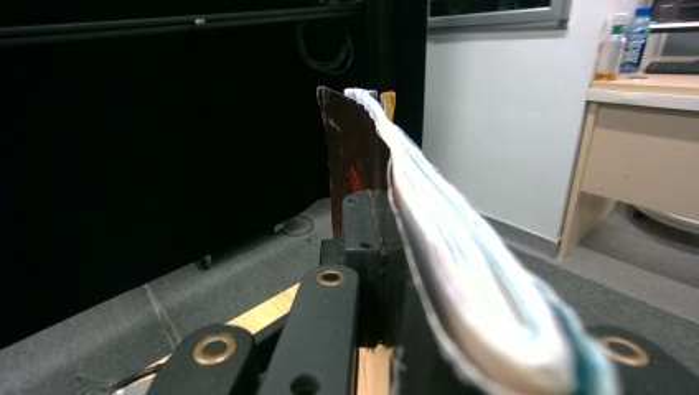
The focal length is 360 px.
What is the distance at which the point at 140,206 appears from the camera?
127.2 cm

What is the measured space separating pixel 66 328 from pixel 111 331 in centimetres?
20.1

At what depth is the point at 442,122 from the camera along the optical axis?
1728 mm

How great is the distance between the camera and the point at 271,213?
1649 mm

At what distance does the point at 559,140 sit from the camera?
1355 mm

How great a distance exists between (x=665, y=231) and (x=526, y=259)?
2.237 ft

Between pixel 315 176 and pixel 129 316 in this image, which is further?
pixel 315 176

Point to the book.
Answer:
(429, 229)

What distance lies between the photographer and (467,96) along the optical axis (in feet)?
5.175

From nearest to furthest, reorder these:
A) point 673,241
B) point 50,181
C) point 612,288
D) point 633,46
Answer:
point 50,181, point 633,46, point 612,288, point 673,241

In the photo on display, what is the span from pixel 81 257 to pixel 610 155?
1872mm

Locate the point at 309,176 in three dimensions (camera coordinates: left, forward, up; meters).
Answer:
(0.187, 1.705, 0.097)

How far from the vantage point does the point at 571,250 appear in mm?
1548

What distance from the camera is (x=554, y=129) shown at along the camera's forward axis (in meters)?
1.354

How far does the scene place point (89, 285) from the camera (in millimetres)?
1256

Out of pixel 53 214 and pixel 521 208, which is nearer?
pixel 53 214

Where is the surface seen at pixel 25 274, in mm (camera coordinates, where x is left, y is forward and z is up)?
(1020, 1123, -243)
